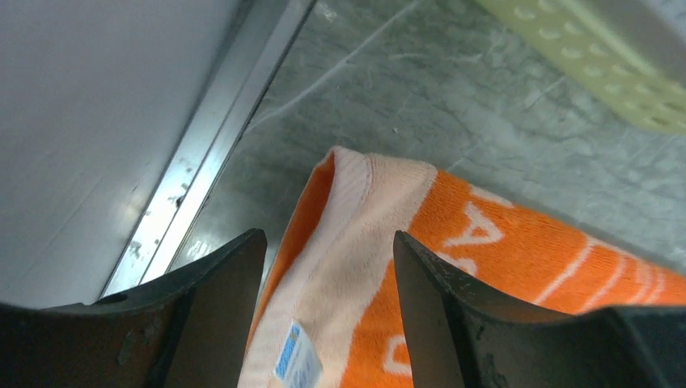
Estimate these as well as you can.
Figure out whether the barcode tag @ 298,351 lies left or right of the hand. left
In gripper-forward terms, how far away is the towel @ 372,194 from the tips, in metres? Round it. roughly 0.02 m
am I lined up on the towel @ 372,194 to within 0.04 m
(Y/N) Y
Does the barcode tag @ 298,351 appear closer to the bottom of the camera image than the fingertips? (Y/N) Y
